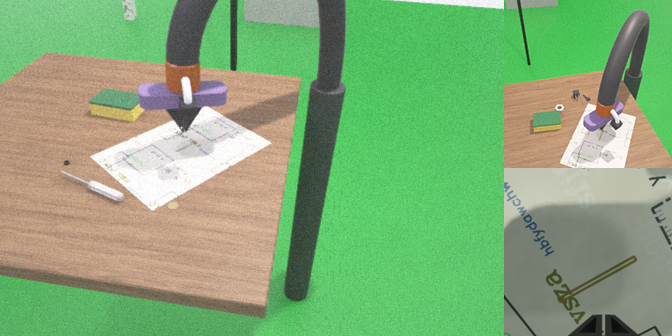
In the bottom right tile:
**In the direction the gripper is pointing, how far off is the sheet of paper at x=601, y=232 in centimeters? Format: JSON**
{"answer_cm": 3.8}

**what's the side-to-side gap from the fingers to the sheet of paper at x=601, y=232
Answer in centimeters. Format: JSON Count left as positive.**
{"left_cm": 0.1}

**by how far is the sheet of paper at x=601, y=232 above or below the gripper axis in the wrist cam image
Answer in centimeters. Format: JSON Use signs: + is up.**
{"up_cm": 2.9}

